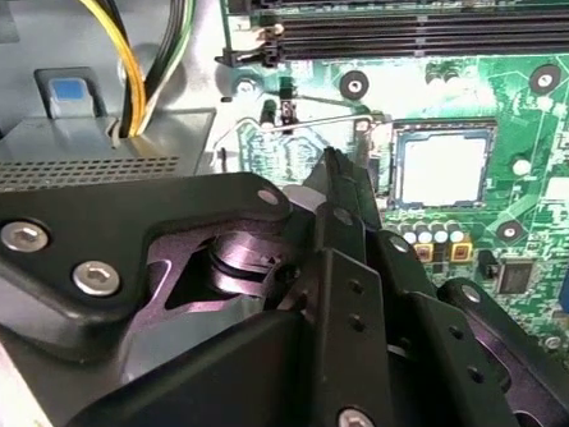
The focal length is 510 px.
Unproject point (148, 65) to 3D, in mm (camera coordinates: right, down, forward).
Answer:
(-56, -61, 210)

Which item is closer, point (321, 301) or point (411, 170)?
point (321, 301)

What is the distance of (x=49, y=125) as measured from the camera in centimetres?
21.8

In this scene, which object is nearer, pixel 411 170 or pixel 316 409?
pixel 316 409

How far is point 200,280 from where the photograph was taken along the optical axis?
0.117 metres

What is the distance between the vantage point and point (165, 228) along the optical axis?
0.299ft

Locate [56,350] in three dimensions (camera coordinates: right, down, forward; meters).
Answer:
(-0.032, 0.019, 0.072)

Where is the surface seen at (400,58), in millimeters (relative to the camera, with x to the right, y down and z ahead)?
(45, -60, 193)

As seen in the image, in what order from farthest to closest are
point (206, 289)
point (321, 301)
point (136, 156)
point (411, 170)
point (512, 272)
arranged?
point (512, 272) → point (411, 170) → point (136, 156) → point (206, 289) → point (321, 301)

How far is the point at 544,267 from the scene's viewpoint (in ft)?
0.821

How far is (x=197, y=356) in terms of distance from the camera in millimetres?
75

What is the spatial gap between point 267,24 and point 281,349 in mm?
134

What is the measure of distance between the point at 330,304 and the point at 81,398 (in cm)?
4.1

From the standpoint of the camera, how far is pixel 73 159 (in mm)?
191

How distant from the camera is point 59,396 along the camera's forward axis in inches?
2.64

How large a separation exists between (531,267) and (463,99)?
101 millimetres

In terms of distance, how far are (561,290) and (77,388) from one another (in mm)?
255

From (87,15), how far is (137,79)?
0.048 metres

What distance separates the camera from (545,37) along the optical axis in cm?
18.3

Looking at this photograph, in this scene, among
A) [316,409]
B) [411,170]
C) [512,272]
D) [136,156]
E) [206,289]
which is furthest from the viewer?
[512,272]

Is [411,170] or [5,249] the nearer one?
[5,249]

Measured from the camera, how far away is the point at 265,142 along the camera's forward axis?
0.217m

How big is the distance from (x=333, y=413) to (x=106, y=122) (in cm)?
18.4
